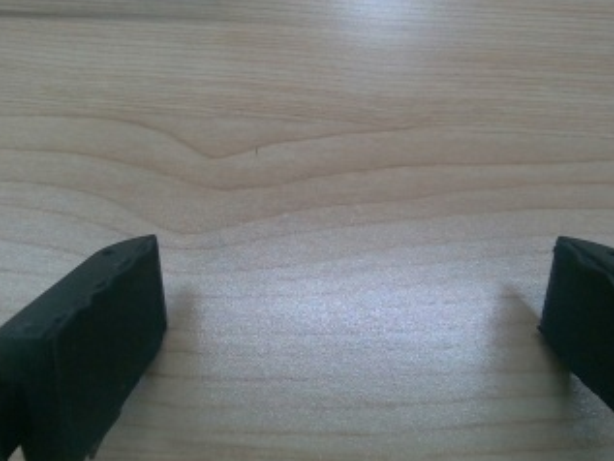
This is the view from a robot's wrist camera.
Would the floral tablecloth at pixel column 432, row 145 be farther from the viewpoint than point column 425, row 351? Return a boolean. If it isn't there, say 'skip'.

skip

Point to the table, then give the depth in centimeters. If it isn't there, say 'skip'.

column 314, row 115, 15.2 cm

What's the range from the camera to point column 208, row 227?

13.3 cm.

